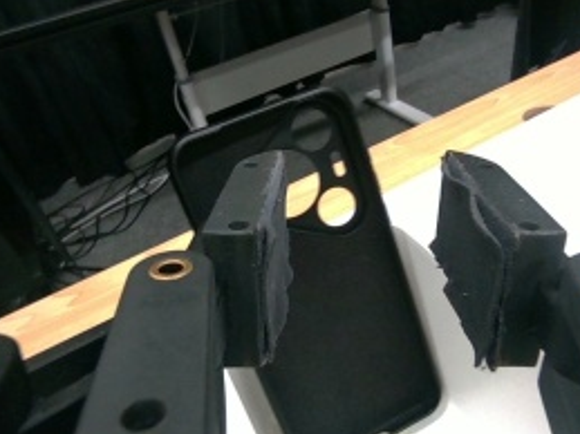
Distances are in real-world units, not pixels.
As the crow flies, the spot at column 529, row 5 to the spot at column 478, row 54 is 0.86 m.
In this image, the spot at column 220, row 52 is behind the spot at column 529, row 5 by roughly 0.60 m.
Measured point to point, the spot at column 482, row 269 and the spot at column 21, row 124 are 2.04 m apart.
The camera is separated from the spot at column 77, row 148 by 1.96 m.
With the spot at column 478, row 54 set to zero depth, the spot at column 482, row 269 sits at -2.06 m.
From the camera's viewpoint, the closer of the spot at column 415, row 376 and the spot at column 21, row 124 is the spot at column 415, row 376.
